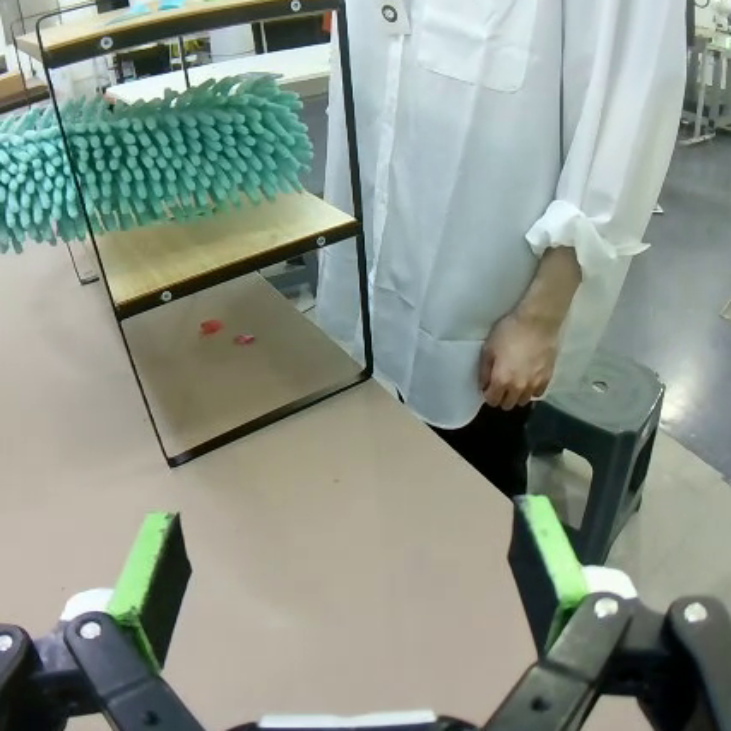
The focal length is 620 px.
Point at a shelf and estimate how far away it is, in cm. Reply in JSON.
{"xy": [228, 247], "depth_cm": 47.0}
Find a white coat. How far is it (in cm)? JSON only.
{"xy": [511, 141], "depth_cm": 51.3}
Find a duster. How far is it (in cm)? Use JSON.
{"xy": [125, 156], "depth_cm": 41.9}
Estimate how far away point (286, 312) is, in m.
0.689
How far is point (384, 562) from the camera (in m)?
0.411
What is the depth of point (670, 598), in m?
1.041
